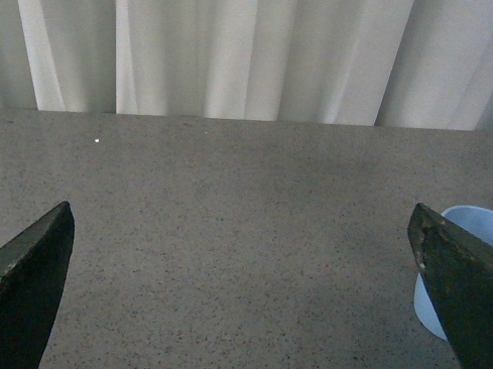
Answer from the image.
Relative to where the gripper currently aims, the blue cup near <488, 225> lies 24.2cm to the right and 17.4cm down.
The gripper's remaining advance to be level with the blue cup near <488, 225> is 18.2cm.
